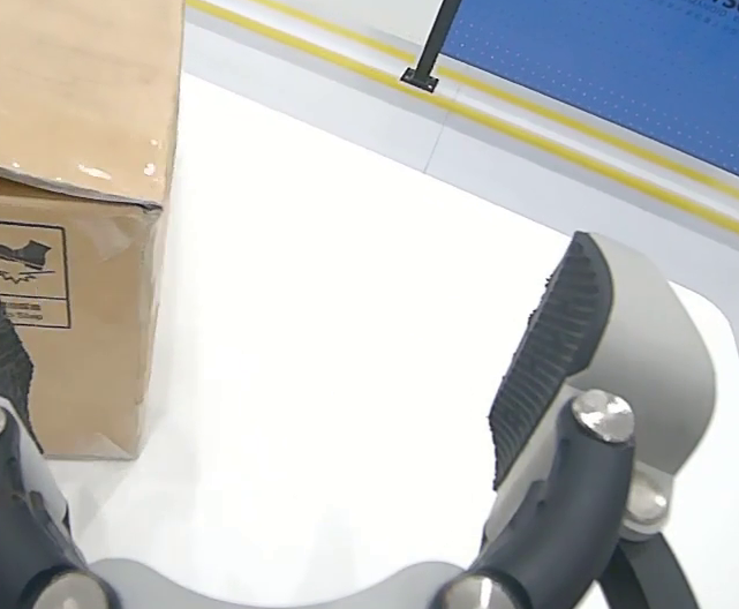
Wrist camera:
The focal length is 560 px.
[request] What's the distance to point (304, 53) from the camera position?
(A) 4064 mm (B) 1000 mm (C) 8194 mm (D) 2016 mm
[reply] (D) 2016 mm
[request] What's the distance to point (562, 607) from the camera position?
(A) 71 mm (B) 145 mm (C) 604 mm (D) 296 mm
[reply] (A) 71 mm
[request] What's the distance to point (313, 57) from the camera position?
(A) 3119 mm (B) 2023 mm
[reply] (B) 2023 mm
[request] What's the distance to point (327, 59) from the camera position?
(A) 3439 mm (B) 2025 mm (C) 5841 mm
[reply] (B) 2025 mm
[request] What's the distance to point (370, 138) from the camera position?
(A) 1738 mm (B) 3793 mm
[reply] (A) 1738 mm
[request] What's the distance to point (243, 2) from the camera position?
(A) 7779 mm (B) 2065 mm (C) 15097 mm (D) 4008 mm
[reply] (B) 2065 mm
